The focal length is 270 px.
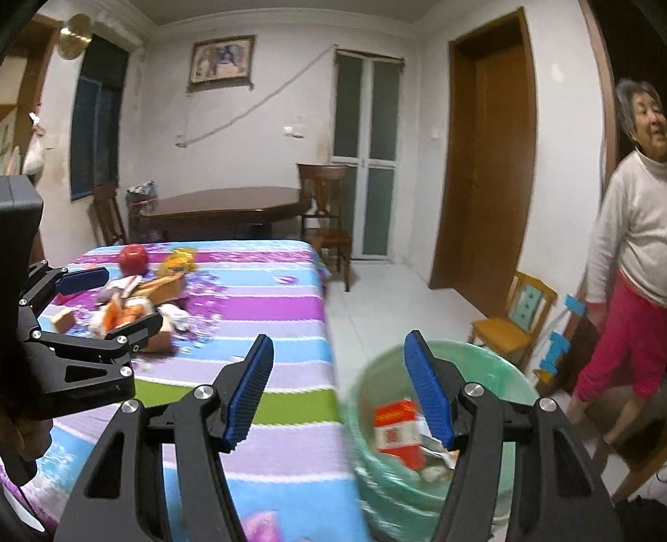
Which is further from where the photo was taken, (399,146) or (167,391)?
(399,146)

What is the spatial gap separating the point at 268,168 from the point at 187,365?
207.8cm

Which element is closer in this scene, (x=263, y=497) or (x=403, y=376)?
(x=263, y=497)

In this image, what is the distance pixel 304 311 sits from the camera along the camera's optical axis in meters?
0.40

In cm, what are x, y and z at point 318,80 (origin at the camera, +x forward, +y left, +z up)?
(183.5, 14.0, 160.0)

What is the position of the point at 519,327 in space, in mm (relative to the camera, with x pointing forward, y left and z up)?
(1052, -904, -273)

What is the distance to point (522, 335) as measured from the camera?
39.25 inches

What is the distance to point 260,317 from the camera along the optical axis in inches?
14.87

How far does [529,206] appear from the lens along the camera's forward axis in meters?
1.02

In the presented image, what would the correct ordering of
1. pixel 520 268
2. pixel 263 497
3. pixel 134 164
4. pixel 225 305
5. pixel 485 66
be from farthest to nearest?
1. pixel 134 164
2. pixel 485 66
3. pixel 520 268
4. pixel 225 305
5. pixel 263 497

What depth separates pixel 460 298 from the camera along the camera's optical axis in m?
1.90

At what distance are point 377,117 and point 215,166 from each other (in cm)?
146.6

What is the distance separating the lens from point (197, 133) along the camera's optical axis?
1.85m

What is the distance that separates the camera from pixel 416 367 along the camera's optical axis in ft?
0.34

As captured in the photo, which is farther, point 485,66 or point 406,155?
point 406,155

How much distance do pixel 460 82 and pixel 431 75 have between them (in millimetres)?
374

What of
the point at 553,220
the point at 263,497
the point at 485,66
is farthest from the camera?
the point at 485,66

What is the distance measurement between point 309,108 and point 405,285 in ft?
5.49

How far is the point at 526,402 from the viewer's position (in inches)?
9.11

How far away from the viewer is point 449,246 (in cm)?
192.1

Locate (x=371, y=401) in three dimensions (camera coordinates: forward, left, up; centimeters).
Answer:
(28.9, -4.5, -15.4)

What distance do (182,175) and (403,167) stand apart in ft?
6.45

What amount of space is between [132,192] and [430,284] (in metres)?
2.61
